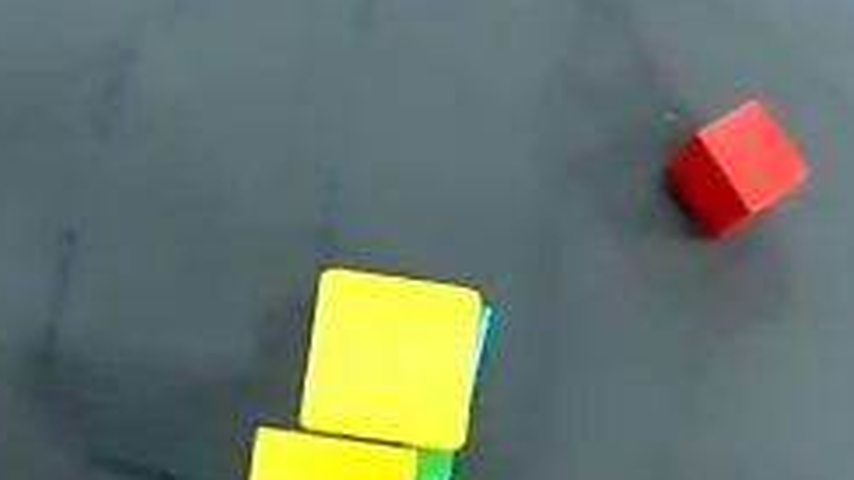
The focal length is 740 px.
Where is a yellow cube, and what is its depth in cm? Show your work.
Pixel: (393, 338)
Edges: (312, 349), (475, 371)
Size in the image = sqrt((475 - 312)^2 + (371 - 349)^2) = 164 px
Real size ≈ 3.1 cm
Depth = focal length * real size / size in the image = 740 * 3.1 / 164 = 14.0 cm
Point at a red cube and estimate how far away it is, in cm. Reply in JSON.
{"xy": [736, 169], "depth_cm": 20.4}
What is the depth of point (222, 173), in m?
0.236
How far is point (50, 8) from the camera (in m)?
0.247
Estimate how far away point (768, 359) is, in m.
0.227
